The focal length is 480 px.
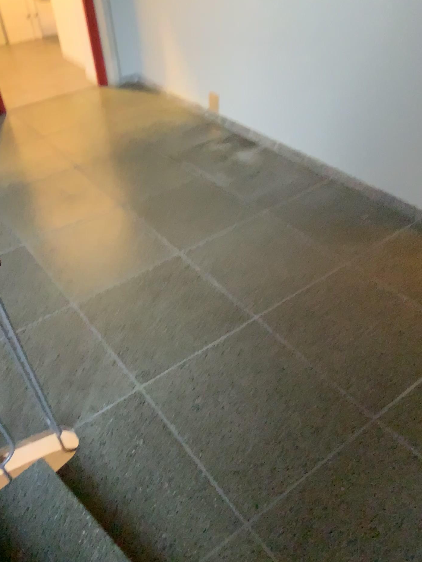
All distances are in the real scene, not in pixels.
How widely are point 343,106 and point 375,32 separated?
48 centimetres

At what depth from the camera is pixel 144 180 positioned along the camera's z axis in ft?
11.4

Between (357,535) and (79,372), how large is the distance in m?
1.30

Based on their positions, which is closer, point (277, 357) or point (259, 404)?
point (259, 404)

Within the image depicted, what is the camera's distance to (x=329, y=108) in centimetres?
314

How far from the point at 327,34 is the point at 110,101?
97.2 inches

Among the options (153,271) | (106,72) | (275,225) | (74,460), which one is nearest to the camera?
(74,460)

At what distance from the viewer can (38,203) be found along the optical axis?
331 cm

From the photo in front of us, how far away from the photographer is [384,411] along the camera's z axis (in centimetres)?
197

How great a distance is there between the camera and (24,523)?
156 centimetres

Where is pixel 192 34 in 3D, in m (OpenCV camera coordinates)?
(-0.16, -2.07, 4.00)

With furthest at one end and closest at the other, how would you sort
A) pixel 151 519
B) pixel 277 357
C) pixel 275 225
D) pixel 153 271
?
1. pixel 275 225
2. pixel 153 271
3. pixel 277 357
4. pixel 151 519

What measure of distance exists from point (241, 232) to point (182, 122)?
1.77 m

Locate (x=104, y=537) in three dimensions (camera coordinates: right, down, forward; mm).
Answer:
(-341, 818, 1536)

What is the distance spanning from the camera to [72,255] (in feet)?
9.37

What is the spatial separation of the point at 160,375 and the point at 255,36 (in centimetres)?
257

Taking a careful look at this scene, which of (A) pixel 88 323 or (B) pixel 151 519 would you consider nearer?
(B) pixel 151 519

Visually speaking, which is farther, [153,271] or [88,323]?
[153,271]

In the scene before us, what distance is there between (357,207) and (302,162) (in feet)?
2.10

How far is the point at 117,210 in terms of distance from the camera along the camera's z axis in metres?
3.21

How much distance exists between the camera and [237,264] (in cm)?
273

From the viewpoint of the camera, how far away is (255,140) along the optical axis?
3843 mm

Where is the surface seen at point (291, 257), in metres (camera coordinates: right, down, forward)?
(0.46, -0.13, 2.75)
